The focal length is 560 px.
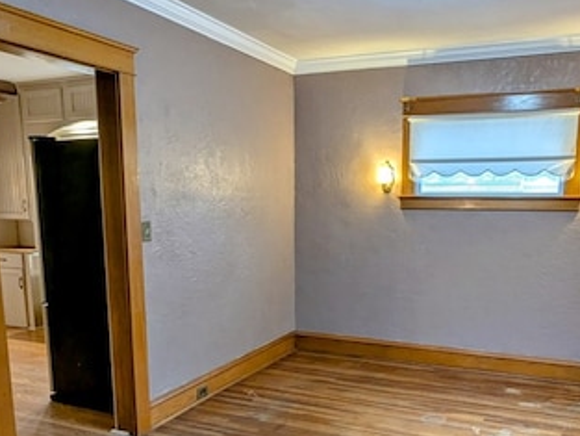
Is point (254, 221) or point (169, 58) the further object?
point (254, 221)

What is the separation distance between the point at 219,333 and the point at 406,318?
1715mm

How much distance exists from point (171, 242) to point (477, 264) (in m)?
2.51

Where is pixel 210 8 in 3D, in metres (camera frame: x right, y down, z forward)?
(-0.48, -1.28, 3.79)

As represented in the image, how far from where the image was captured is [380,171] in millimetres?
4883

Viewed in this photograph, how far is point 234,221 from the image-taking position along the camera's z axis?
172 inches

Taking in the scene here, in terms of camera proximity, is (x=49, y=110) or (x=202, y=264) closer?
(x=202, y=264)

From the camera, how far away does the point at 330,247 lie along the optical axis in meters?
5.19

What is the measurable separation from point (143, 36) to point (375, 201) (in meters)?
2.34

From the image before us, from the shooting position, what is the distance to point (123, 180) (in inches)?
131

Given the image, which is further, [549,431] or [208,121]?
[208,121]

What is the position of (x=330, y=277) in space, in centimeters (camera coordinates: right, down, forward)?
(39, 57, 520)

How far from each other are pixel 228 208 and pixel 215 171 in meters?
0.31

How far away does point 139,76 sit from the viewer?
137 inches

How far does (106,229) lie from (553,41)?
3.44 m

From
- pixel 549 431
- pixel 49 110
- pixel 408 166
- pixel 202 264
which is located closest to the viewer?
pixel 549 431

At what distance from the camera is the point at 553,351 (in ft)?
14.3

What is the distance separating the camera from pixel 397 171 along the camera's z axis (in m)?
4.87

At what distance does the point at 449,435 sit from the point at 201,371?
179 cm

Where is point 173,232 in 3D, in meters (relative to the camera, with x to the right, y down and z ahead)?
(-0.74, 0.12, 3.73)

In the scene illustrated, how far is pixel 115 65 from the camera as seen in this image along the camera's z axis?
3.28 meters

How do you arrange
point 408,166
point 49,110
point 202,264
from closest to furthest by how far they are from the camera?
point 202,264, point 408,166, point 49,110

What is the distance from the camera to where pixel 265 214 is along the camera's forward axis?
15.8 feet
